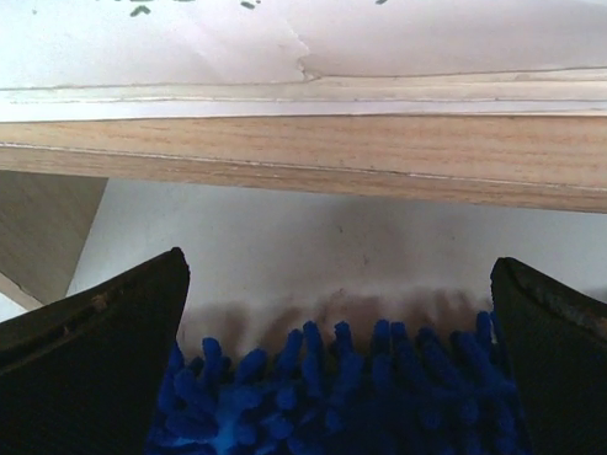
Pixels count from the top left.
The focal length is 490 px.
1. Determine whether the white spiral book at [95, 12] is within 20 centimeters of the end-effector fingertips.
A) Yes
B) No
A
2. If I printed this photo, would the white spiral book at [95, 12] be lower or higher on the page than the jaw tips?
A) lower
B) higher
B
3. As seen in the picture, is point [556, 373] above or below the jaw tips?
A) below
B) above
A
